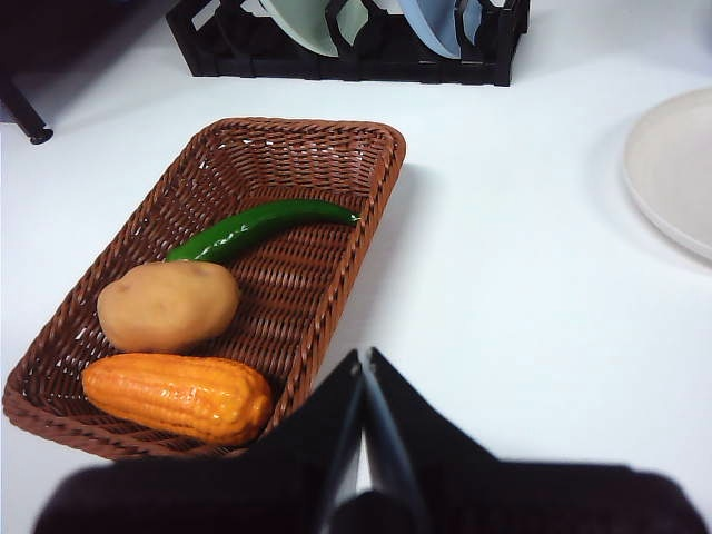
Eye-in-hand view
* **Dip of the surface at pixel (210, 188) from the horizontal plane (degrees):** 69 deg
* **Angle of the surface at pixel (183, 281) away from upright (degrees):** 72 deg
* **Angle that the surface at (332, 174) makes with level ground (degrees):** 68 deg
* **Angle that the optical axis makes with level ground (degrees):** 49 deg
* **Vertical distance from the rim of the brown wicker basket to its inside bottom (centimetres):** 5 cm
